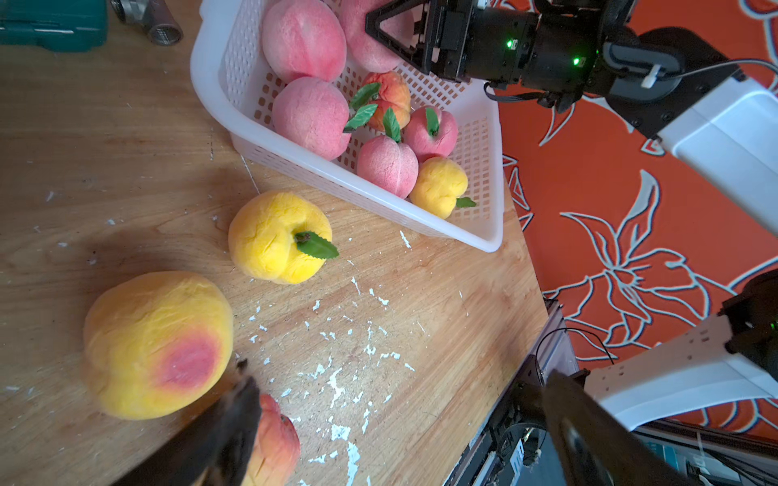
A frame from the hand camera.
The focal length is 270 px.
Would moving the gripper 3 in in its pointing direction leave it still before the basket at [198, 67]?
yes
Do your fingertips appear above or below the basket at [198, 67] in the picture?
below
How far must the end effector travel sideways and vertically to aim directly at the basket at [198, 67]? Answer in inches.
4.5 in to the left, then 3.9 in up
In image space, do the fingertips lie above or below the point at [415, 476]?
above
